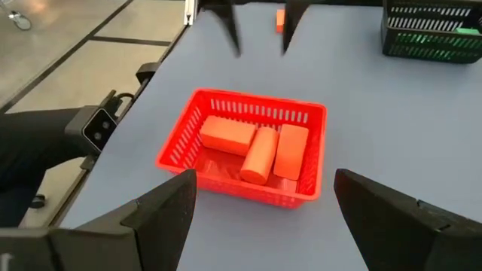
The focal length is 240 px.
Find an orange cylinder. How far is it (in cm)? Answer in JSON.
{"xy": [260, 157], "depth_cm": 24.9}
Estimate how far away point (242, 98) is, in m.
0.272
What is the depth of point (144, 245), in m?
0.062
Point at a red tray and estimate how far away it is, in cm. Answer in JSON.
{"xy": [265, 111], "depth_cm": 27.5}
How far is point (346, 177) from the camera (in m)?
0.096
